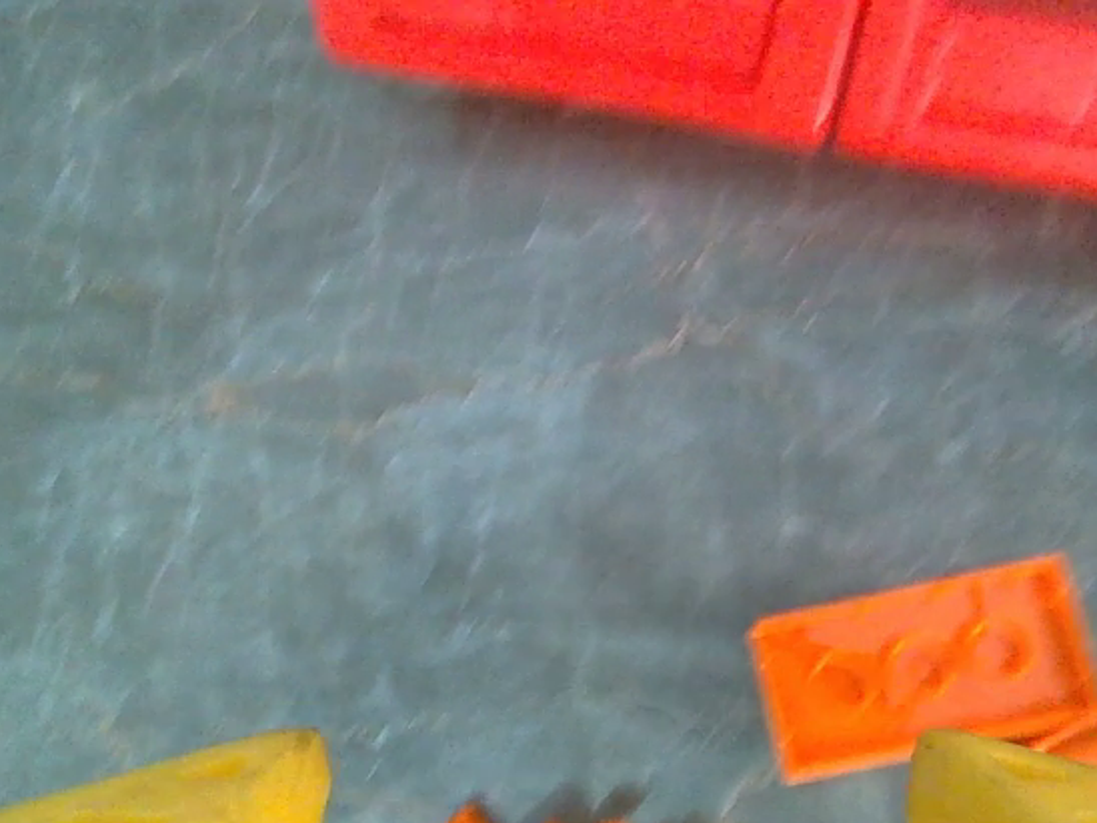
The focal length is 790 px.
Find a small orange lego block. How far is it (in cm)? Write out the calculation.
Position in the image: (983, 651)
Edges: (765, 706), (1088, 634)
Apparent size = √((1088 - 765)² + (706 - 634)²) = 331 px
Real size ≈ 6.5 cm
Depth = focal length × real size / apparent size = 790 × 6.5 / 331 = 15.5 cm
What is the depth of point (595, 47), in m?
0.17
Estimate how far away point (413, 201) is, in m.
0.20
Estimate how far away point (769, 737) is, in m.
0.17
